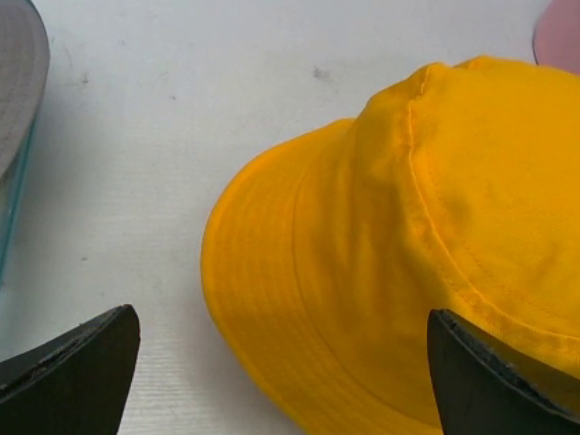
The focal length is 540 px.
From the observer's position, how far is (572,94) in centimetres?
20.5

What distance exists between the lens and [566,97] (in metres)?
0.20

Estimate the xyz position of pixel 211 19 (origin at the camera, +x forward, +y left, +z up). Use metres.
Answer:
(0.477, 0.067, 0.169)

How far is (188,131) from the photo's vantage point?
0.42 metres

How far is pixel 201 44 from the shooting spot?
46.3 centimetres

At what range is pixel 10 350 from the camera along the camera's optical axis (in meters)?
0.33

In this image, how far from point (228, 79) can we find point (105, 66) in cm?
9.6

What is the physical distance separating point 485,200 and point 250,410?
0.755 feet

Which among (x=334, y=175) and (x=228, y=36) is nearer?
(x=334, y=175)

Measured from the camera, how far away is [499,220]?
0.17 meters

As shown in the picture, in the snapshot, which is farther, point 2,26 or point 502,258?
point 2,26

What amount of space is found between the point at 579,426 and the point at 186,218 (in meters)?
0.34

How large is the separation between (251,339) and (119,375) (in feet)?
0.42

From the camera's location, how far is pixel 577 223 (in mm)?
173

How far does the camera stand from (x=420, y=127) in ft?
0.63

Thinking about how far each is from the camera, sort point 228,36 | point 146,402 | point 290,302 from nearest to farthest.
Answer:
1. point 290,302
2. point 146,402
3. point 228,36

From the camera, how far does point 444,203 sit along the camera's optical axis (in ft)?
0.58

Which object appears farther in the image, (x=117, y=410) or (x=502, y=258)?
(x=502, y=258)

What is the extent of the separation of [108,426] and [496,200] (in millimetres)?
133

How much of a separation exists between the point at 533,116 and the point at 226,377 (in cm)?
24.6

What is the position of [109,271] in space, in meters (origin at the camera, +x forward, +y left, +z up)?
(0.363, 0.120, -0.037)

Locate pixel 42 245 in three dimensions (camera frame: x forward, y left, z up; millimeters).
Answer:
(360, 164, -19)

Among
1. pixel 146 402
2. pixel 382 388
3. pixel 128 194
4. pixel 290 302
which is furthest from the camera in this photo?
pixel 128 194
